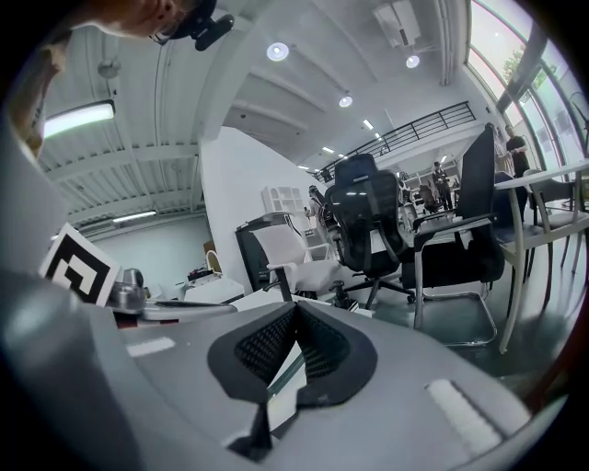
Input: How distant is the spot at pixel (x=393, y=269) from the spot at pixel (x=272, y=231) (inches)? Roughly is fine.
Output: around 41 in
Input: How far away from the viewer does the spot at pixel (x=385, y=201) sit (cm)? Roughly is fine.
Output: around 81 cm
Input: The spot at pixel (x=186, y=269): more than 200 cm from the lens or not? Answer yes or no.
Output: yes
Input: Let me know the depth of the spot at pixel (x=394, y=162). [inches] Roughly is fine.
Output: around 152 in
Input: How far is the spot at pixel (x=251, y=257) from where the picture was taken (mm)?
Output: around 1544 mm
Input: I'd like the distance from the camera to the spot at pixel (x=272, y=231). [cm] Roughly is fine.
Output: around 130 cm
